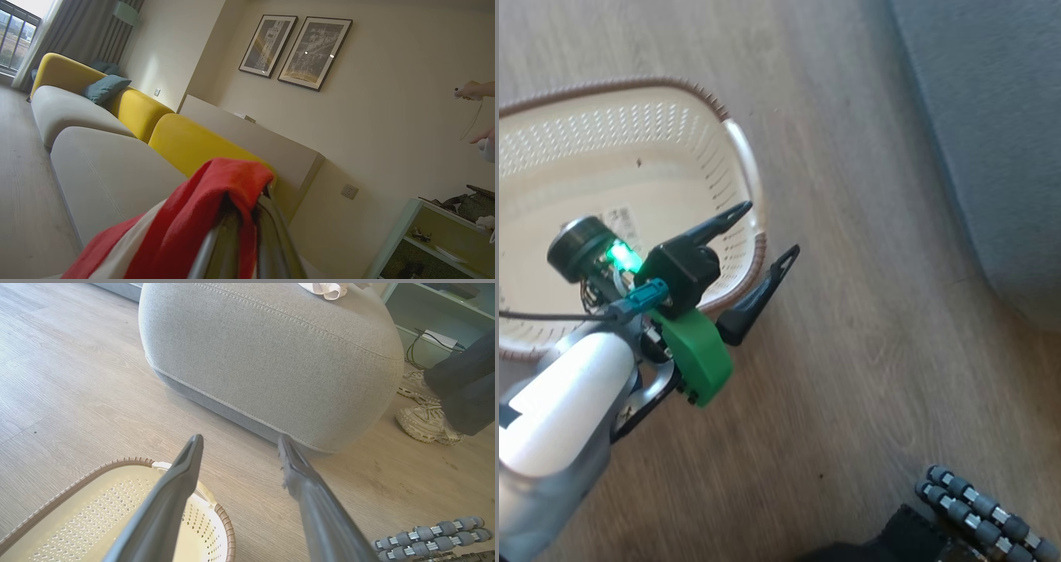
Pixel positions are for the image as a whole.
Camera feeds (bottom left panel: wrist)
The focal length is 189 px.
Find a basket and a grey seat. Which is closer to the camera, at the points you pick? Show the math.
Basket: at (77, 516), depth ≈ 26.0 cm
Grey seat: at (271, 361), depth ≈ 34.6 cm
Depths: 26.0 < 34.6
Answer: basket
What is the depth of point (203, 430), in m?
0.540
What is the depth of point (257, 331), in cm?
33.2
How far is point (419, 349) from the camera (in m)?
1.278
